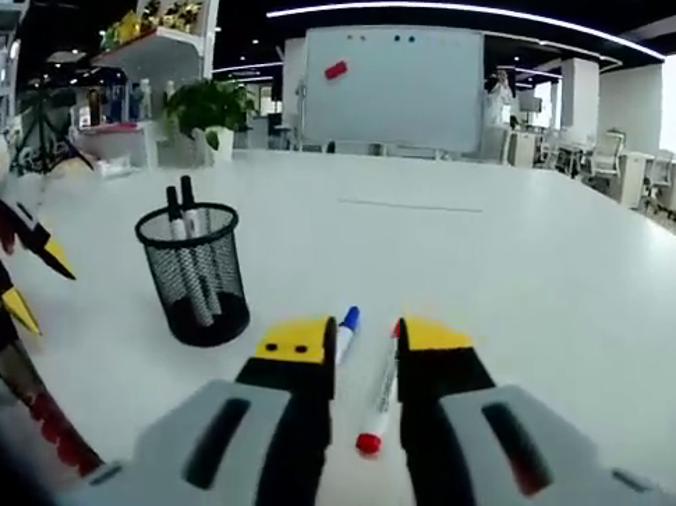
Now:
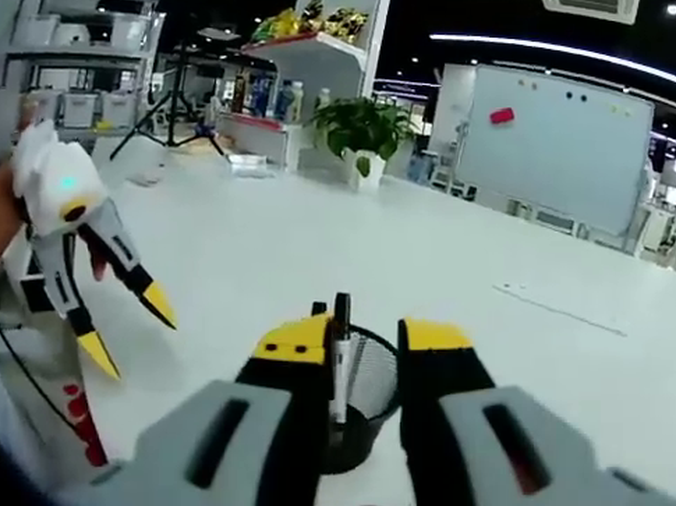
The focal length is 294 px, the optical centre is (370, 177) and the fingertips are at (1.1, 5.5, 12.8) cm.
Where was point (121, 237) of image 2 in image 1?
[22, 204]
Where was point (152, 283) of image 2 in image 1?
[50, 238]
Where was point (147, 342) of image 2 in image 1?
[60, 305]
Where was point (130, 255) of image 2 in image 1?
[31, 217]
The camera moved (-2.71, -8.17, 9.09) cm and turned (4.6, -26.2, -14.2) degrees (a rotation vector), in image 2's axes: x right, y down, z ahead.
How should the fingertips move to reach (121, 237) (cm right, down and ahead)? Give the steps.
Match in image 1: (22, 204)
Lens distortion: too large to triangulate
Depth by eye ≈ 18.8 cm
Right of the camera ≈ -22.2 cm
Down from the camera ≈ 5.4 cm
Offset = (right, down, depth) - fingertips = (-22.2, 5.4, 18.8) - (1.1, 5.5, 12.8) = (-23.3, -0.1, 6.0) cm
If I closed now, would that point be between the fingertips? no
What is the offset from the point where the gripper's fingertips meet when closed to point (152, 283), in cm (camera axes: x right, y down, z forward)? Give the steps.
Match in image 1: (50, 238)
Lens distortion: too large to triangulate
Depth by eye ≈ 19.8 cm
Right of the camera ≈ -19.6 cm
Down from the camera ≈ 9.6 cm
Offset = (right, down, depth) - fingertips = (-19.6, 9.6, 19.8) - (1.1, 5.5, 12.8) = (-20.7, 4.1, 7.0) cm
If I closed now, would that point be between the fingertips? no
